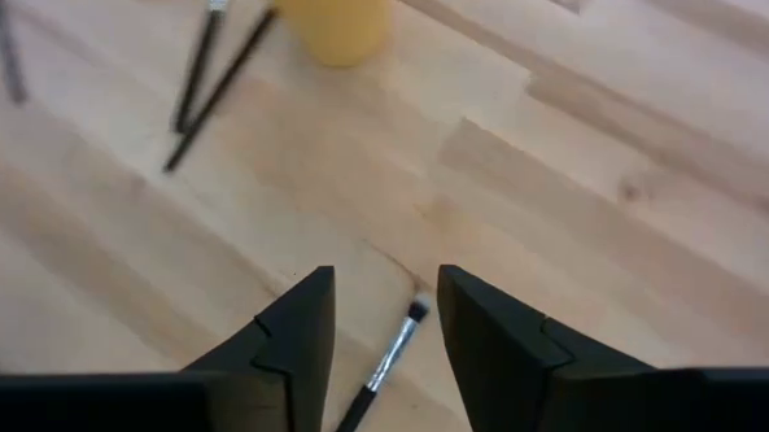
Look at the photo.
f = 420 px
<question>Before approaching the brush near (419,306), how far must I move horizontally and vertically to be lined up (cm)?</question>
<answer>2.2 cm right and 6.6 cm down, roughly.</answer>
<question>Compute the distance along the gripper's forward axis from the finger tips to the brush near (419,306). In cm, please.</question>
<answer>It's 9.2 cm.</answer>
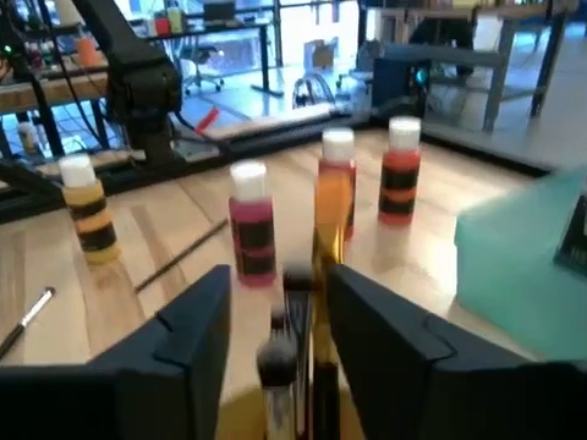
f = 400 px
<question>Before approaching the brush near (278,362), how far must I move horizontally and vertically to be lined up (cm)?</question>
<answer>0.3 cm left and 1.9 cm down, roughly.</answer>
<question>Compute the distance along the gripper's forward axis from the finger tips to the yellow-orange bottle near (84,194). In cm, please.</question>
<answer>It's 23.2 cm.</answer>
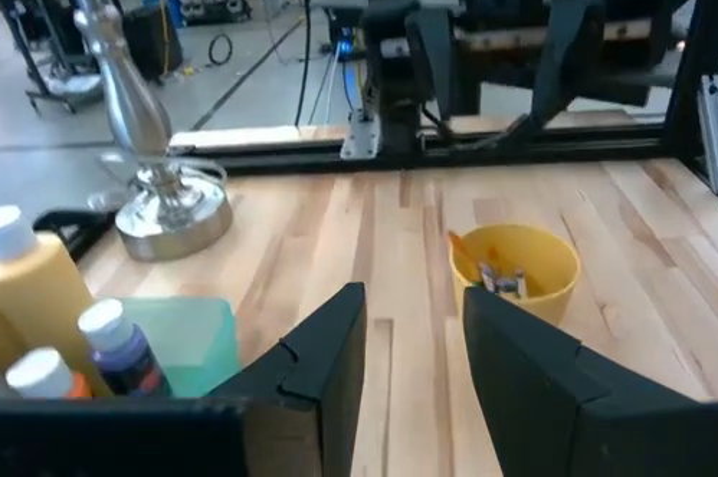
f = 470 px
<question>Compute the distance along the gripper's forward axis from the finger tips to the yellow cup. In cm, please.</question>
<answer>It's 21.1 cm.</answer>
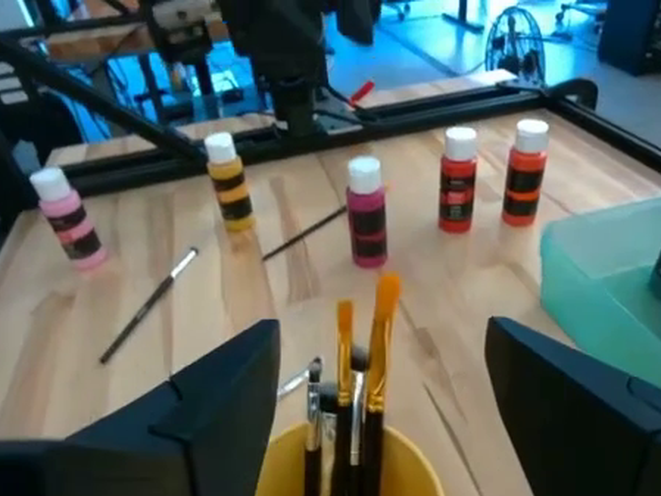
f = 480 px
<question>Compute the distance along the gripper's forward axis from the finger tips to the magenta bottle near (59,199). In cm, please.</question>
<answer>It's 32.7 cm.</answer>
